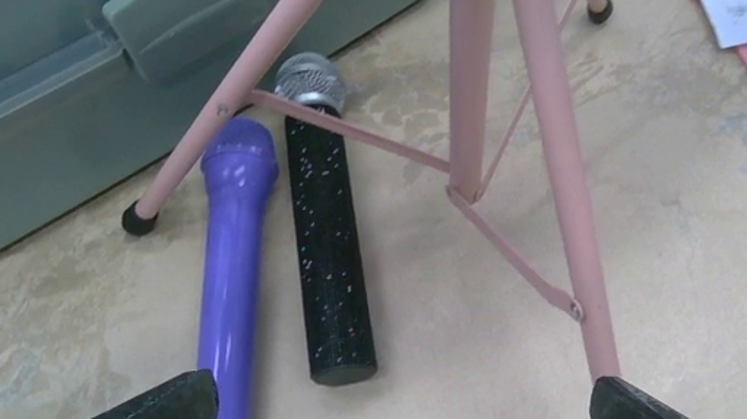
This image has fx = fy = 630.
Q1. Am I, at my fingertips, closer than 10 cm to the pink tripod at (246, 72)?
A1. no

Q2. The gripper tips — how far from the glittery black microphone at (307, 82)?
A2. The gap is 32.8 cm.

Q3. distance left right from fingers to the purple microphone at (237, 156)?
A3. Approximately 11.7 cm left.

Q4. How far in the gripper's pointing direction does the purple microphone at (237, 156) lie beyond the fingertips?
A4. That'd be 24.6 cm.

